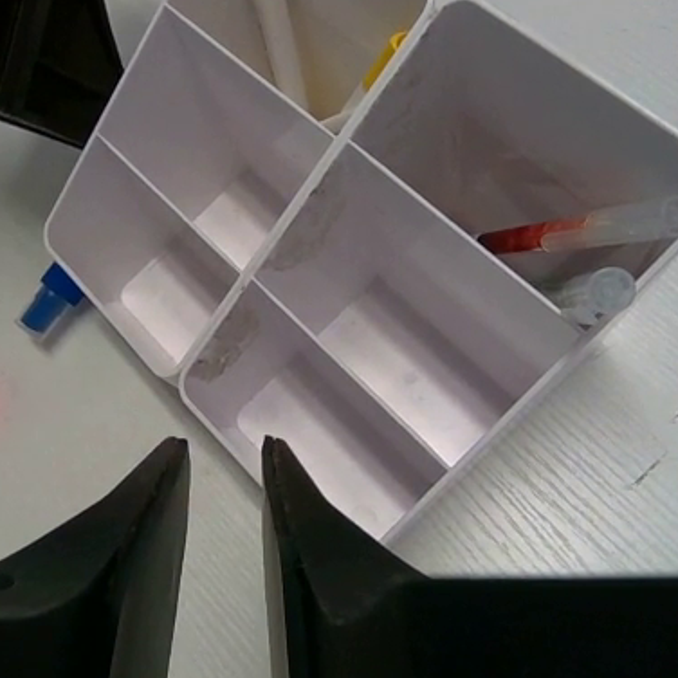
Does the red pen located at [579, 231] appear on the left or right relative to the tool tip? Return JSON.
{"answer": "right"}
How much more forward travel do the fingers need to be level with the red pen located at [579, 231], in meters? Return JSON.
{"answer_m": 0.089}
